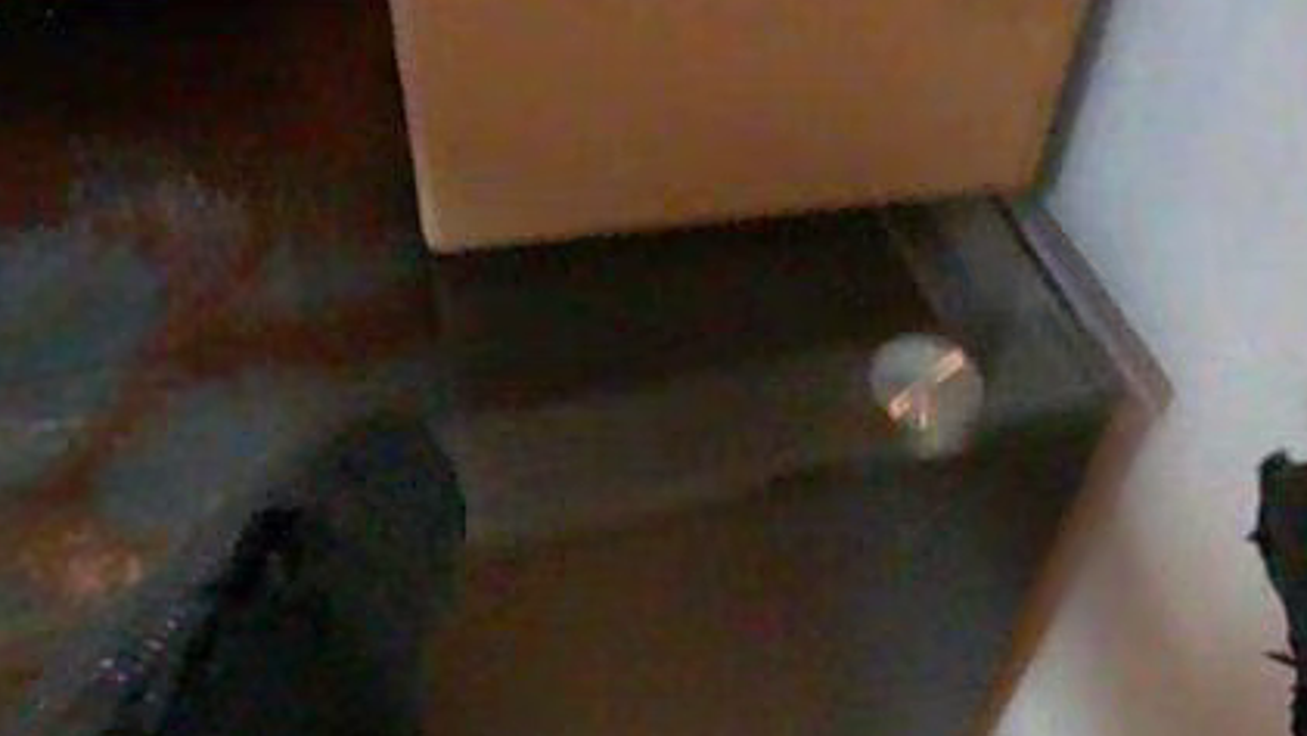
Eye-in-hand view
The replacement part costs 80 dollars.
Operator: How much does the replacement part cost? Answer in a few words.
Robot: 80 dollars
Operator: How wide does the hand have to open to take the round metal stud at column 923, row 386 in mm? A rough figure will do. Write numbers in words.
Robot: twenty-seven millimetres
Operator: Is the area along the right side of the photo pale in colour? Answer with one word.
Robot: Yes
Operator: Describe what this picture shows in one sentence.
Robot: A blurry close-up shows a small round shiny object on a dark brown surface, with an orange-brown panel above it and a pale area on the right.
